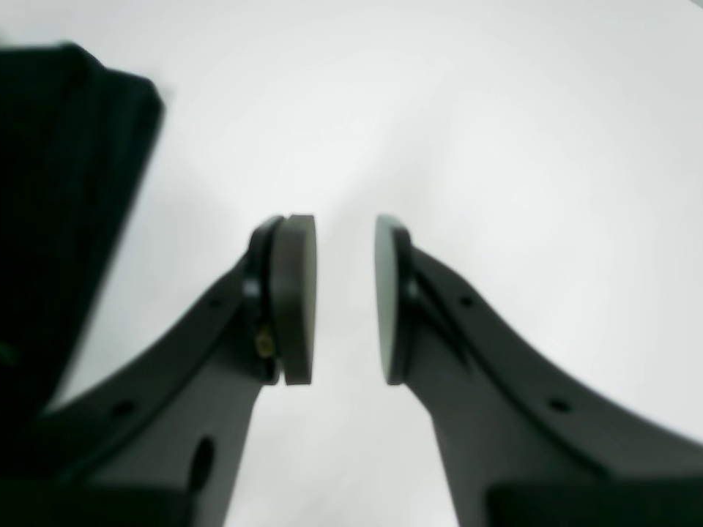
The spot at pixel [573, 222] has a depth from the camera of 29.8 cm.
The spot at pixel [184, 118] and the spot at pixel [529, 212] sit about 25.6 cm from each other.
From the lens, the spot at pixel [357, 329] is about 25.2 cm away.
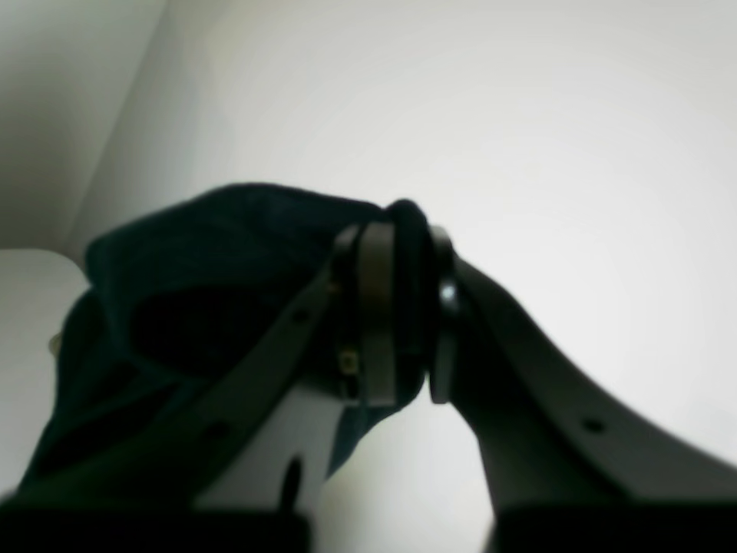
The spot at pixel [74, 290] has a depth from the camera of 77.7 cm.
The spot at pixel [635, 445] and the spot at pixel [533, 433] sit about 1.5 cm from each other.
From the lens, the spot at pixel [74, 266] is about 82.2 cm away.
